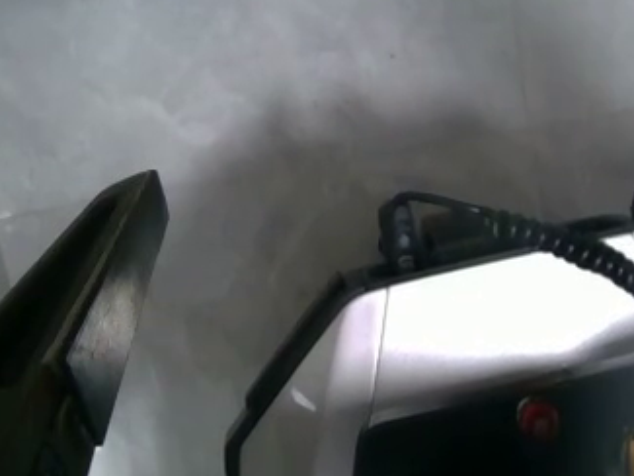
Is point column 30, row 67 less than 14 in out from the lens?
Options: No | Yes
No
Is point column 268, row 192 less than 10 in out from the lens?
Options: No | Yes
No
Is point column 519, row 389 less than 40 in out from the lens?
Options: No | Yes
Yes
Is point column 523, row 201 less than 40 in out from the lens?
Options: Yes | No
Yes
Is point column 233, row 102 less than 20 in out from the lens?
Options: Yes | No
No
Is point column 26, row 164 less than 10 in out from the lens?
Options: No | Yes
No
